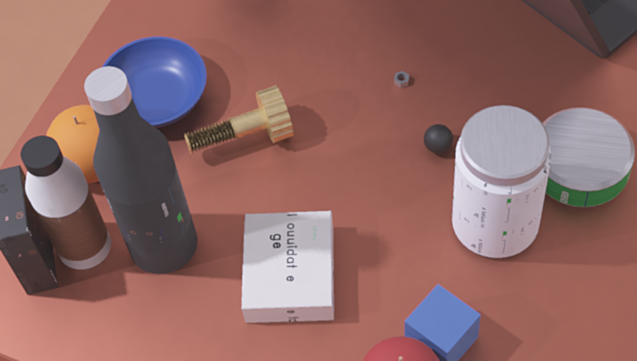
From the viewpoint of this photo, the jar at (500, 180) is 91 cm away.
The camera is separated from the bottle at (139, 177) by 90 cm.
The actual distance between the box at (24, 235) and the can at (587, 156) is close to 47 cm.
Comparing the box at (24, 235) and the point at (178, 60), the more distant object is the point at (178, 60).
Relative to the camera, the can at (587, 156) sits at a depth of 102 cm.
Seen from the camera, the point at (484, 232) lies at a depth of 97 cm.
The Euclidean distance from the point at (224, 301) to the point at (451, 119) measures 27 cm.
The point at (224, 301) lies at roughly 101 cm from the camera.
